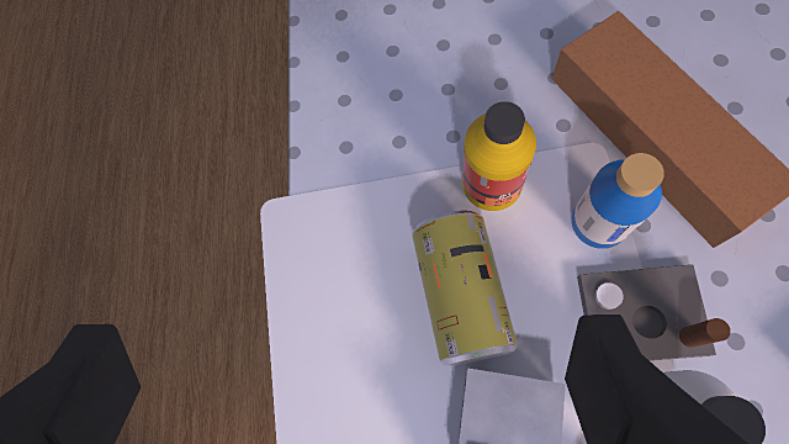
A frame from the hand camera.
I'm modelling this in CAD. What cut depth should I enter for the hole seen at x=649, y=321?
10 mm.
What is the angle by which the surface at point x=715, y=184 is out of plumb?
90 degrees.
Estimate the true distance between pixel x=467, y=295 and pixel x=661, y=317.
180 mm.
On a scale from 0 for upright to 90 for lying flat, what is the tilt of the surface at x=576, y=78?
0 degrees.
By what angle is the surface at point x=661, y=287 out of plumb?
90 degrees.
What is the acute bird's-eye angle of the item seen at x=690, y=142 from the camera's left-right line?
56 degrees.
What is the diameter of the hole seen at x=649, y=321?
28 mm.
